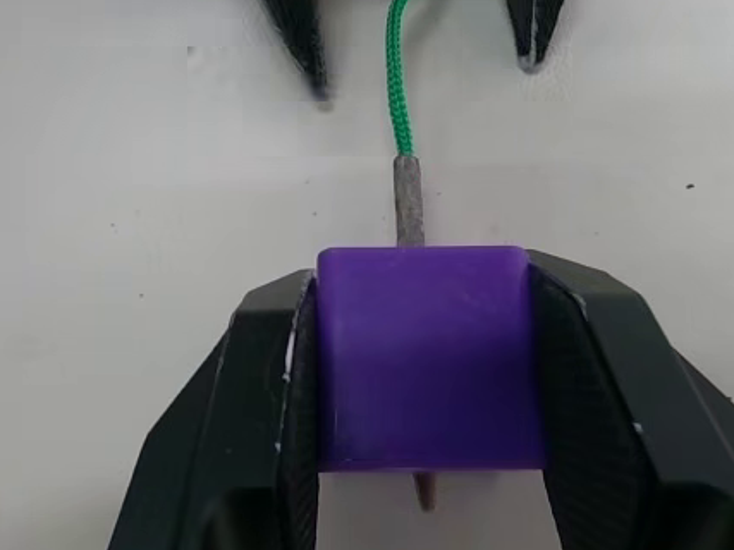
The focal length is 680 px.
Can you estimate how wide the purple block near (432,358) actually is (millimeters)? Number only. 26
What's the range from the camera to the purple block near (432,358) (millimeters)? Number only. 82
